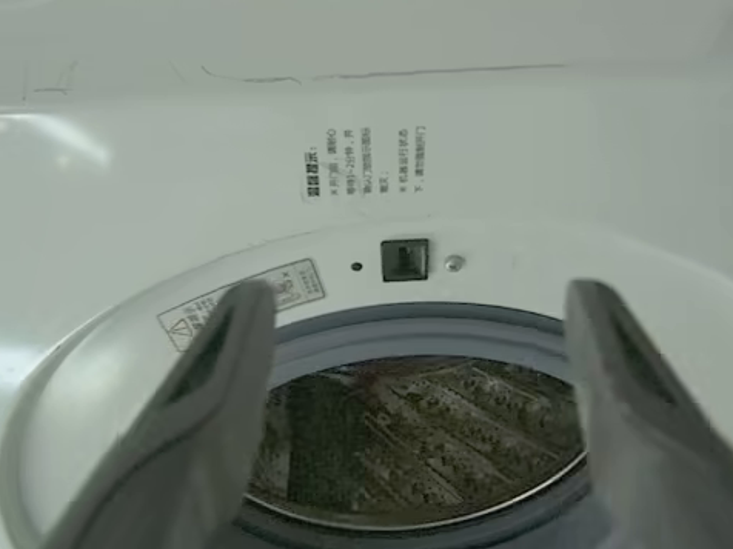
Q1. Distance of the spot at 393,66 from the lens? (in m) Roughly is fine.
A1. 0.28 m

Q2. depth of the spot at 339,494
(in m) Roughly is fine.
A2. 0.69 m

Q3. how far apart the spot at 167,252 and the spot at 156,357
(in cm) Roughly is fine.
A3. 9 cm

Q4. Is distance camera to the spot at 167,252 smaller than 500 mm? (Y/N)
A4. Y

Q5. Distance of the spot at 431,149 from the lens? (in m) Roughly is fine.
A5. 0.30 m

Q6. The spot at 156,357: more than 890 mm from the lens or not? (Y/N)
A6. N

